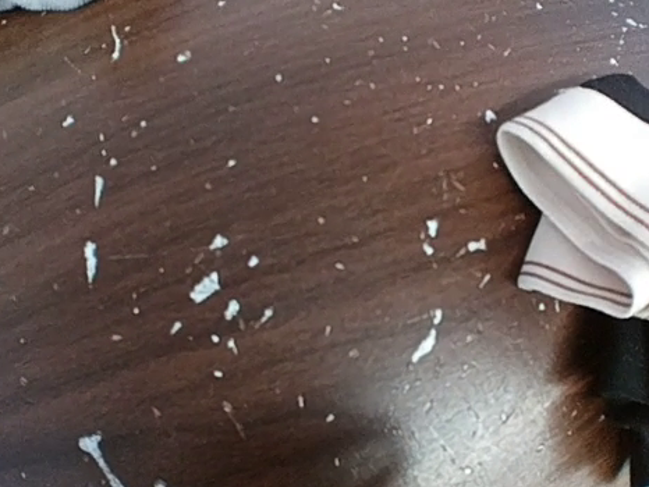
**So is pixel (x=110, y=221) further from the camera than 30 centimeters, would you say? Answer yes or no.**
No.

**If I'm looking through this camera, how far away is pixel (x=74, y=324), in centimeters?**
12.6

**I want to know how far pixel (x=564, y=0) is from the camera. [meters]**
0.181

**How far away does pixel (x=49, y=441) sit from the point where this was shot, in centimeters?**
11.6

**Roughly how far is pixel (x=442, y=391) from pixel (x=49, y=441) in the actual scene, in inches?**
4.8

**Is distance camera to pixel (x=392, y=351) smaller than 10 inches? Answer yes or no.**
Yes.

